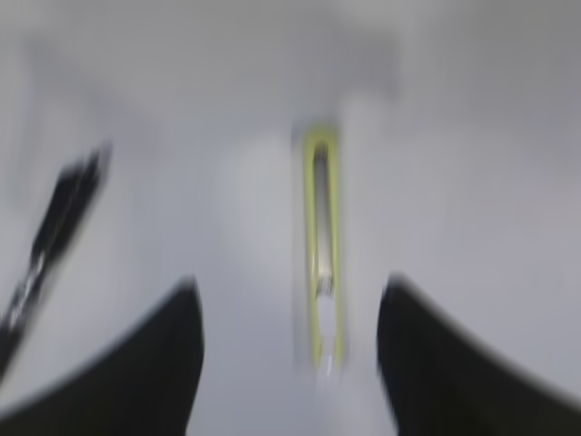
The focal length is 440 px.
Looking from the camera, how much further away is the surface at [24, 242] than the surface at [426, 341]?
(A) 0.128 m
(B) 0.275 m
(A)
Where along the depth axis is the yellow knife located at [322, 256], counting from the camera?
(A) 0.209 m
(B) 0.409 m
(A)
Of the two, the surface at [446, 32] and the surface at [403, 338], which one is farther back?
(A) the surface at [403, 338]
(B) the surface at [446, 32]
(B)
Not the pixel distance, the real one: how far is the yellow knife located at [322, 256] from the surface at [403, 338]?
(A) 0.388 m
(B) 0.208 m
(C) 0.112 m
(C)
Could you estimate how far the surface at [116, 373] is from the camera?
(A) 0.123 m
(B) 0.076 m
(B)
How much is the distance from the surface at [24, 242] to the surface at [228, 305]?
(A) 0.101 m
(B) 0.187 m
(A)
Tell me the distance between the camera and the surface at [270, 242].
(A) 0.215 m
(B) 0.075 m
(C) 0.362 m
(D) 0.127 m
(A)
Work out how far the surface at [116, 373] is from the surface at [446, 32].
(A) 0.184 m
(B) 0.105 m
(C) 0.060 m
(A)
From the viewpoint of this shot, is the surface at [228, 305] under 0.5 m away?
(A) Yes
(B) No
(A)
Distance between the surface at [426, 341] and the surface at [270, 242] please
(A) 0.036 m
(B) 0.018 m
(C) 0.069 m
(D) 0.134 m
(D)
